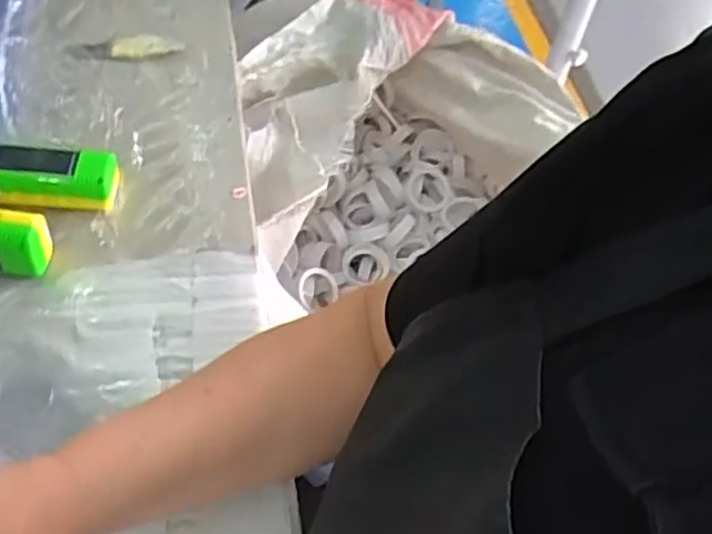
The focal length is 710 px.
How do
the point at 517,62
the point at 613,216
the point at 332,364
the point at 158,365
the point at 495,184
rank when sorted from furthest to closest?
1. the point at 495,184
2. the point at 517,62
3. the point at 158,365
4. the point at 332,364
5. the point at 613,216

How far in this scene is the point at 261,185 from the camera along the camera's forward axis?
0.72 metres

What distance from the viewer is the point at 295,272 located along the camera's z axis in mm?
769

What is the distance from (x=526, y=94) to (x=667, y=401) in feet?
1.94

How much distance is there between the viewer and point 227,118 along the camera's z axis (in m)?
0.58

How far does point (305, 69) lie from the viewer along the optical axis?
2.331ft

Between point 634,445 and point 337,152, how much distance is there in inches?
22.46

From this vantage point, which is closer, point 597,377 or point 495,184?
point 597,377

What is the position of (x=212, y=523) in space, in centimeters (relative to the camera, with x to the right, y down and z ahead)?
(-8.0, 14.3, 38.7)

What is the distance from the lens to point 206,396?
1.133ft

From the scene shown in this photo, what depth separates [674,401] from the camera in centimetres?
18.7

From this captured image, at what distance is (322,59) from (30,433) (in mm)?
460

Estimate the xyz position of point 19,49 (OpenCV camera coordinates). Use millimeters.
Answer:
(-228, -147, 475)

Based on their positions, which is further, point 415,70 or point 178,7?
point 415,70

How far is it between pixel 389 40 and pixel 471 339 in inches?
19.84

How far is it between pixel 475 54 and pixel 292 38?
18.3cm

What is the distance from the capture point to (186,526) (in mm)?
382

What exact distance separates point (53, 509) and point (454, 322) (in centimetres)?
17.6

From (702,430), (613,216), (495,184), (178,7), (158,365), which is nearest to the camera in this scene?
(702,430)

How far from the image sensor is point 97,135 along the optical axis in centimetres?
51.7

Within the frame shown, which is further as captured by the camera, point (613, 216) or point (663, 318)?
point (613, 216)

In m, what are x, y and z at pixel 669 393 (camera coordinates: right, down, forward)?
(0.080, 0.033, 0.190)

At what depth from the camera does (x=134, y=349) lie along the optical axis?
17.55 inches
